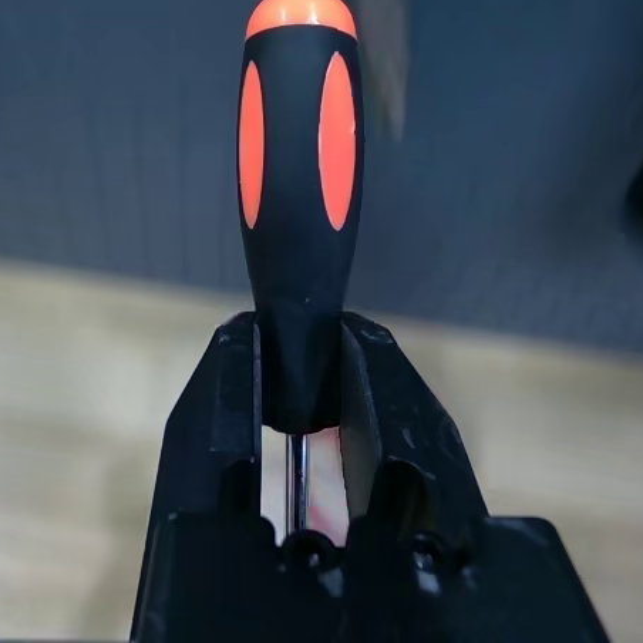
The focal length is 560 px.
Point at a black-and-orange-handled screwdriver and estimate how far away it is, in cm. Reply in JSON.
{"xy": [303, 115], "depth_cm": 10.3}
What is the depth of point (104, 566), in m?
0.293
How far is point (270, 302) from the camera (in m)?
0.115
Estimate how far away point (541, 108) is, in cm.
23.9
